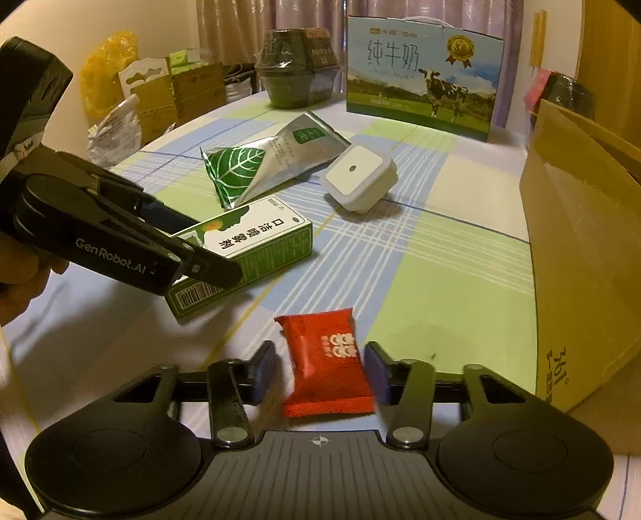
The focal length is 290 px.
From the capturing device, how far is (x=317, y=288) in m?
0.205

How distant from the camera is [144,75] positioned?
1.046 m

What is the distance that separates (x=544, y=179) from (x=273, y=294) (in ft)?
0.874

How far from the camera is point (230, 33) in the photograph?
1.294 m

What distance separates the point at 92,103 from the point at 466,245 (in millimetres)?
1689

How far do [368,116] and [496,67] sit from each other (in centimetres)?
25.6

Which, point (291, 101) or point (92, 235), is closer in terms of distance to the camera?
point (92, 235)

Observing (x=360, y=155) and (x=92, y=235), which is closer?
(x=92, y=235)

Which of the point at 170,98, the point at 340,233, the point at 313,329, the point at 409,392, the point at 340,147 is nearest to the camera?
the point at 409,392

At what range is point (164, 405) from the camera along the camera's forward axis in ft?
0.200

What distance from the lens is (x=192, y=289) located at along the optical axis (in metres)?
0.177

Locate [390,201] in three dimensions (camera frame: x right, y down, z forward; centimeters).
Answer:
(7.1, -7.4, 28.7)

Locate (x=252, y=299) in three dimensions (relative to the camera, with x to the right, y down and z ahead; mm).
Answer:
(-45, 16, 198)

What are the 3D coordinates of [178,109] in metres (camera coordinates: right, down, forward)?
(-0.555, -0.658, 0.956)

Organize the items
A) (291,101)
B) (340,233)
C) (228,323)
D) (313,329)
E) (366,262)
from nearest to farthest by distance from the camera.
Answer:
(313,329) < (228,323) < (366,262) < (340,233) < (291,101)

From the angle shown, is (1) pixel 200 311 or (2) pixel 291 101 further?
(2) pixel 291 101

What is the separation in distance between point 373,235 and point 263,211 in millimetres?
93

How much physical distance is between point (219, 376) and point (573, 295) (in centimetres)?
18.3

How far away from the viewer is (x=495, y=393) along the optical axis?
0.071 meters

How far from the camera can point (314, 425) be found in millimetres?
136

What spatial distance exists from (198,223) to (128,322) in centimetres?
8.9

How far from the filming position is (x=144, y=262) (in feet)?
0.347

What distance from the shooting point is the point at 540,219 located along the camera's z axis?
216 millimetres
